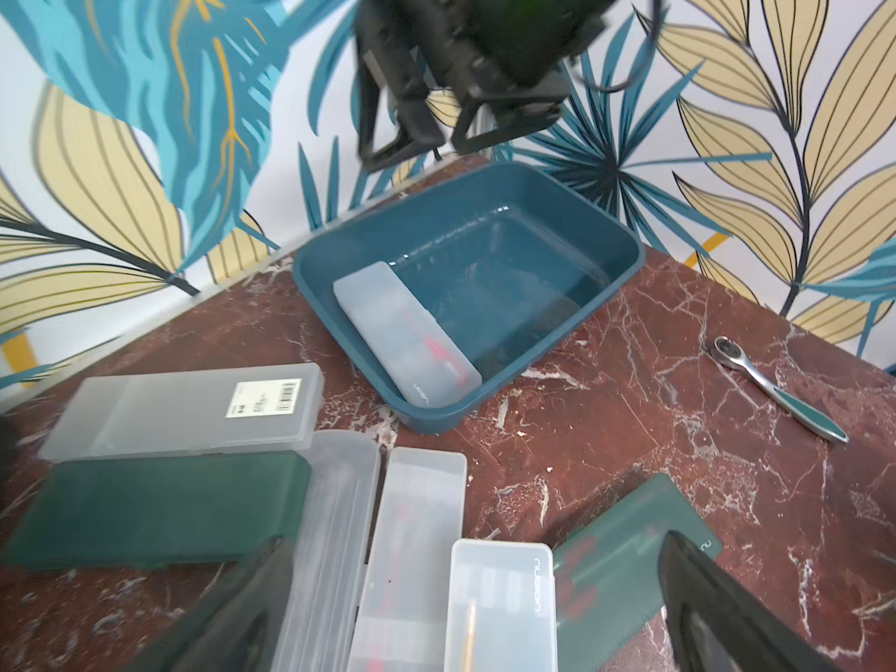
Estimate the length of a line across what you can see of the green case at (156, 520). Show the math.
Physical span: about 7.6 cm
Edge pixels: (153, 457), (159, 565)
Span in the image = sqrt((159 - 153)^2 + (565 - 457)^2) = 108 px
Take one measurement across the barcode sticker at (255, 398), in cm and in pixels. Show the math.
Physical span: about 5.7 cm
Edge pixels: (231, 400), (297, 396)
Span in the image = sqrt((297 - 231)^2 + (400 - 396)^2) = 66 px
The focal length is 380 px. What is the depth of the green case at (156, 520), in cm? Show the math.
Distance from the camera = focal length * physical span / span in the image = 380 * 7.6 / 108 = 26.7 cm
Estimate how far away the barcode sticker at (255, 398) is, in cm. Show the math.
Distance from the camera = focal length * physical span / span in the image = 380 * 5.7 / 66 = 32.8 cm
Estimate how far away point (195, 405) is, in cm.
32.5
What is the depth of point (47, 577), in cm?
27.8
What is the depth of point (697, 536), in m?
0.306
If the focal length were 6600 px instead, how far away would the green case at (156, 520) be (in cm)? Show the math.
Distance from the camera = focal length * physical span / span in the image = 6600 * 7.6 / 108 = 464.4 cm
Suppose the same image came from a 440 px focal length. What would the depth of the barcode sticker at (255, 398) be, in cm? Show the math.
Distance from the camera = focal length * physical span / span in the image = 440 * 5.7 / 66 = 38.0 cm
